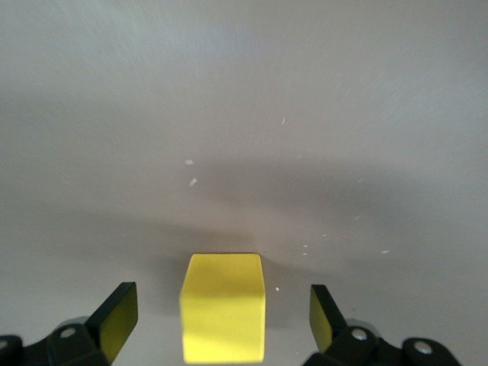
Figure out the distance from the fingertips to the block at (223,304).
7mm
